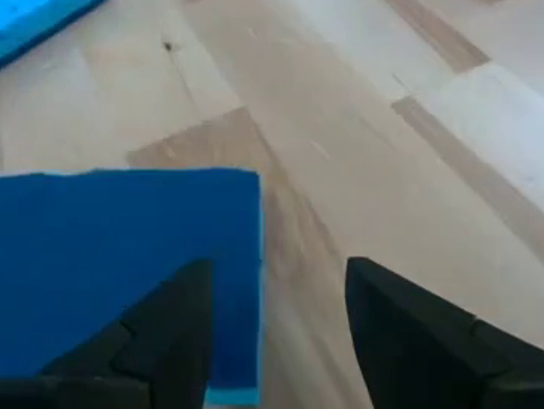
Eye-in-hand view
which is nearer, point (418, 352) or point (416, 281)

point (418, 352)

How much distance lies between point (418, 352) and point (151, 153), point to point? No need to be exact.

about 12 cm

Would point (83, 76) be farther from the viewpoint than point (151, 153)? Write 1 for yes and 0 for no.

1

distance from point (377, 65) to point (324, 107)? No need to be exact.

about 3 cm

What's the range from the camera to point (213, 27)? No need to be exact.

about 21 cm

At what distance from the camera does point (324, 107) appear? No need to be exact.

about 18 cm

